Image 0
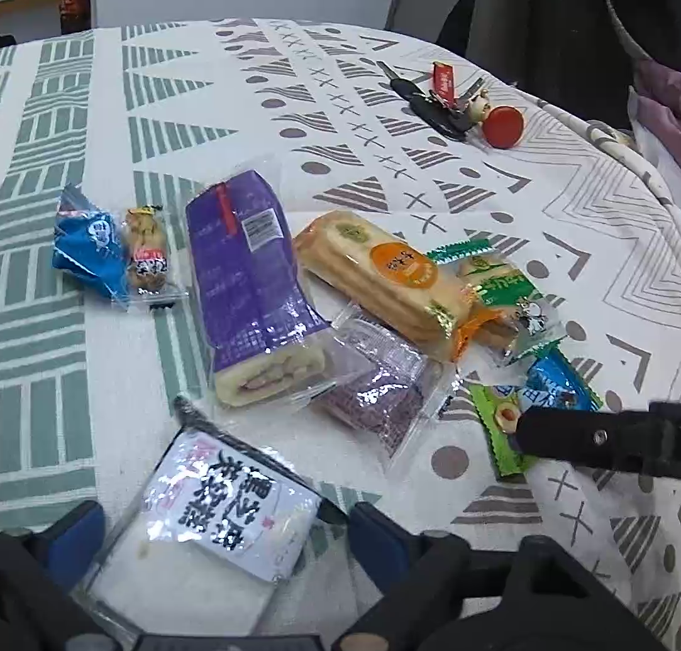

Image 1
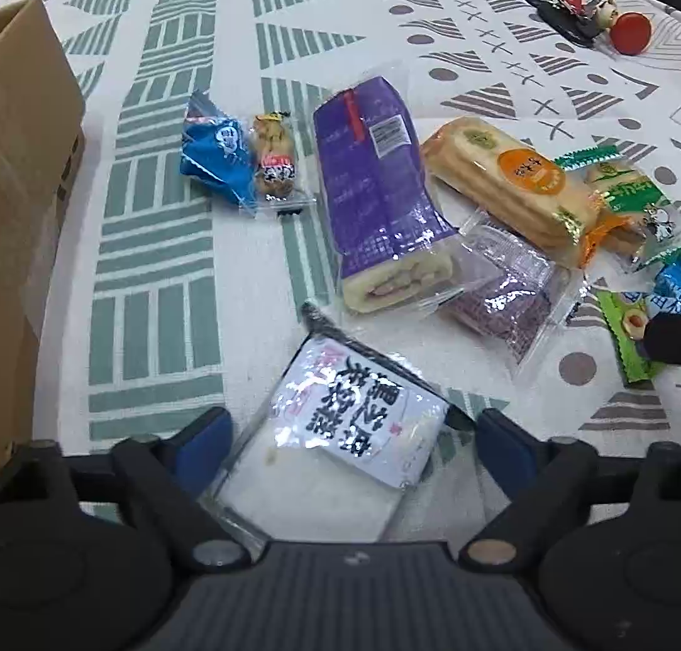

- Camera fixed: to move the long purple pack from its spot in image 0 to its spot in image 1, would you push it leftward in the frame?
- no
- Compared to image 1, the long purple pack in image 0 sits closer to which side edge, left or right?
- left
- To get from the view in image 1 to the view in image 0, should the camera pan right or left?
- right
